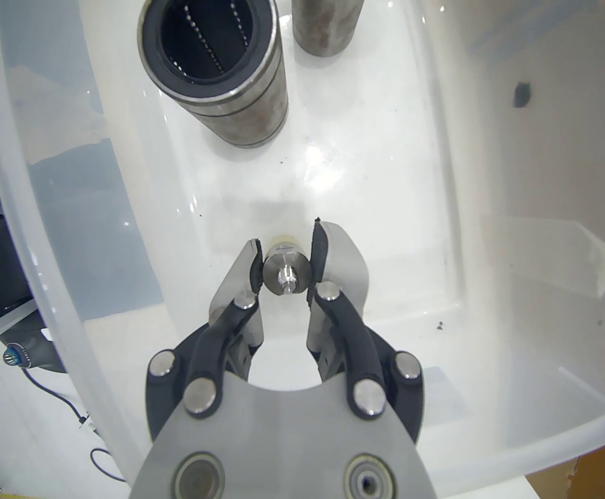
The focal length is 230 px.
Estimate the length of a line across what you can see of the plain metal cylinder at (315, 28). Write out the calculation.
Actual span ~ 3.5 cm
Opposite edges: (292, 28), (355, 28)
Span in the image = 355 - 292 = 63 px
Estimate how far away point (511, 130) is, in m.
0.13
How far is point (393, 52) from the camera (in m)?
0.13
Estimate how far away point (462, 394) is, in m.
0.17
